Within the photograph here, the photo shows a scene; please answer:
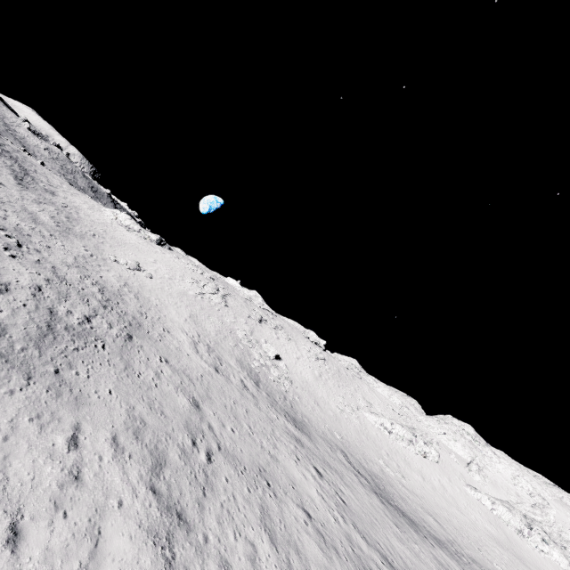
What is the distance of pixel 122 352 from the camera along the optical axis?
1686cm

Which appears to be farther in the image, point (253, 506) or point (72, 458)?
point (253, 506)

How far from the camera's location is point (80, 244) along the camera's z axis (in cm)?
3212

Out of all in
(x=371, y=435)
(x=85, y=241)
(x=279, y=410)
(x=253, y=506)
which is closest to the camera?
(x=253, y=506)

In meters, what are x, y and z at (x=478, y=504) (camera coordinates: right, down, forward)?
(25.38, 28.77, 37.34)

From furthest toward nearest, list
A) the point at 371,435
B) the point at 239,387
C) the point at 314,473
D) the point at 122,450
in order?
the point at 371,435, the point at 239,387, the point at 314,473, the point at 122,450

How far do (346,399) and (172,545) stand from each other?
127ft

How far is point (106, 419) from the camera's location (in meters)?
11.6

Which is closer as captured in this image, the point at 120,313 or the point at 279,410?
the point at 120,313

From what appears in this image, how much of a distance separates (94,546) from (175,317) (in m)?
25.0

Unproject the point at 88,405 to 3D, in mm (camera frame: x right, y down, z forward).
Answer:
(-8000, 4916, 11609)

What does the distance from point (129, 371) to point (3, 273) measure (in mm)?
8569

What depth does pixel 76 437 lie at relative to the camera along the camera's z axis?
394 inches

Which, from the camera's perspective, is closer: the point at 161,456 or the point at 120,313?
the point at 161,456

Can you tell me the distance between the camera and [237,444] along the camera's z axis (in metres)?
16.4

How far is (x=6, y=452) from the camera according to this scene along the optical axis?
812 centimetres

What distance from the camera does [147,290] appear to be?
109 ft

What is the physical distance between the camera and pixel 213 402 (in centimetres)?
1911

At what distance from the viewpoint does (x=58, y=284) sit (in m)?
19.0

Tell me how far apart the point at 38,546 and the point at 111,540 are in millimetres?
1792

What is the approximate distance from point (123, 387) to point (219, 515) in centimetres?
723

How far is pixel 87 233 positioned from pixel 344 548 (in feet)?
137

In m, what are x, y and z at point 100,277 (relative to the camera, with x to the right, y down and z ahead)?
(-17.48, -0.72, 26.95)
